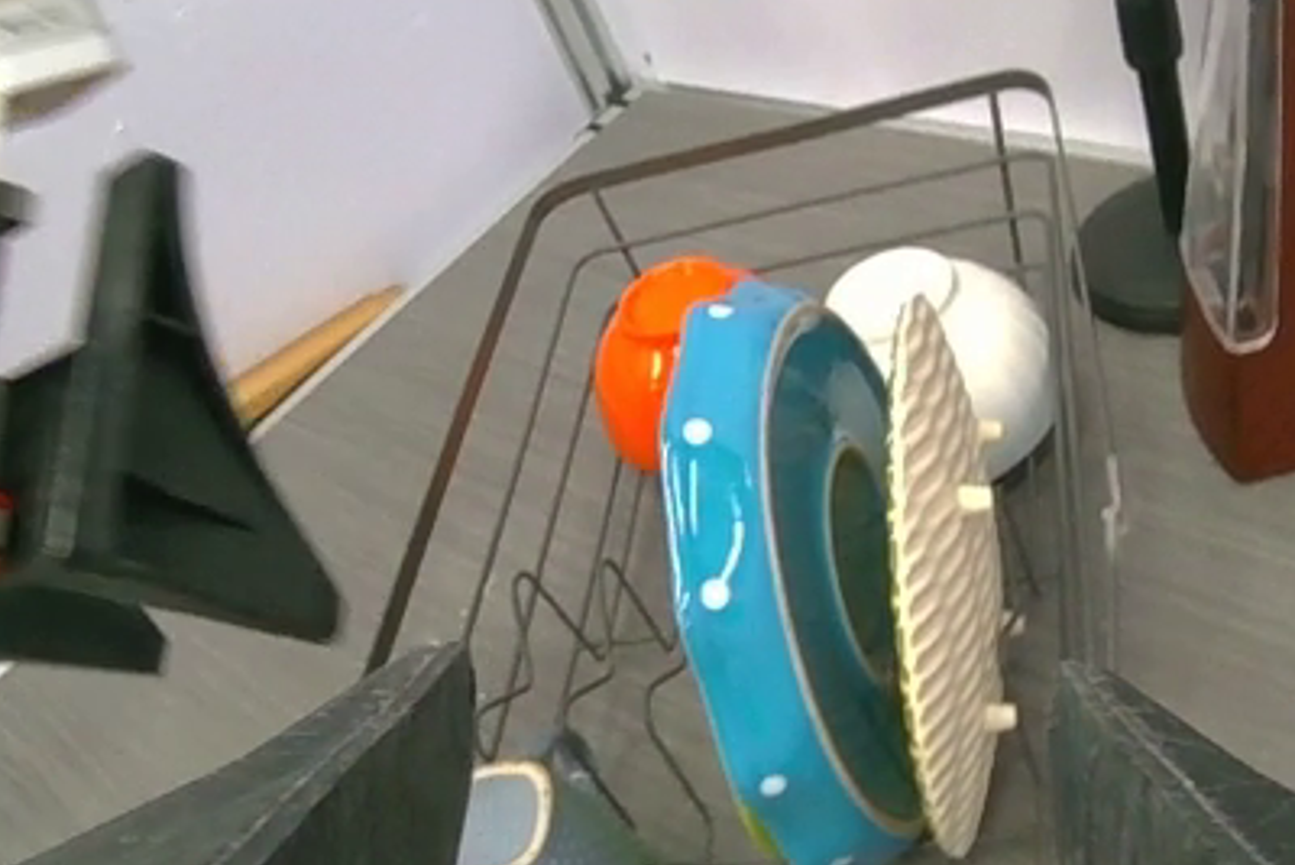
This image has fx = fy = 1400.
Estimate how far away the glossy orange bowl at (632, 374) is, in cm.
64.4
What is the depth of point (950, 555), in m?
0.378
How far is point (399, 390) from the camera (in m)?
0.811
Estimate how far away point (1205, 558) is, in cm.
54.1
